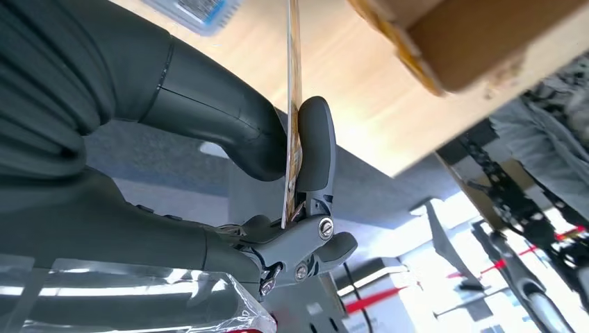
Tell me the distance from the camera to the spot at column 571, row 240. That's 4.8 feet.
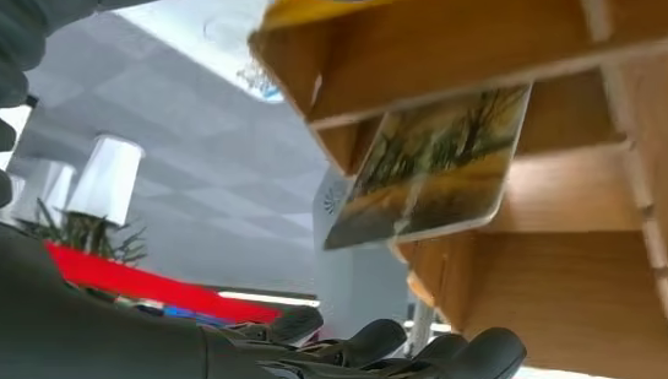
Tell me the distance from the camera to the picture-printed card at column 433, row 164. That's 0.5 feet.
